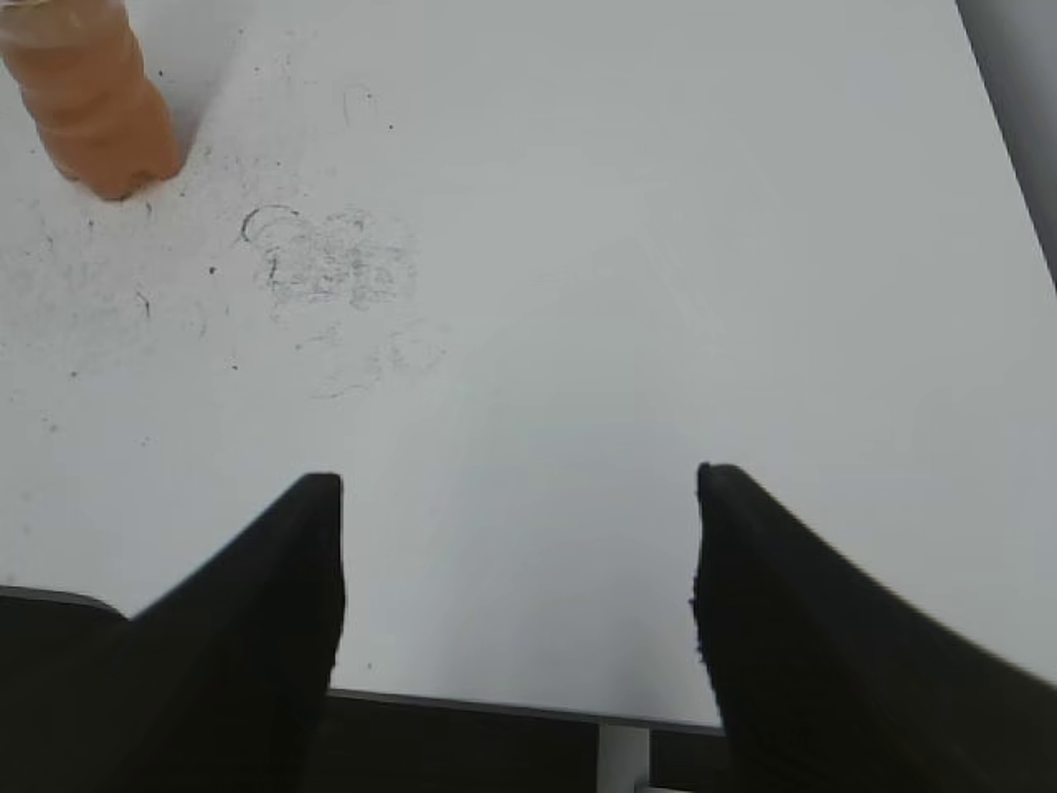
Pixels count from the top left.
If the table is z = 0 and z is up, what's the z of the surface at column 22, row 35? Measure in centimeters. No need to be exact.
11
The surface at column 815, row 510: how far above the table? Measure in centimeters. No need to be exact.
0
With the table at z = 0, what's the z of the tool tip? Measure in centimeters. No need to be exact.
20
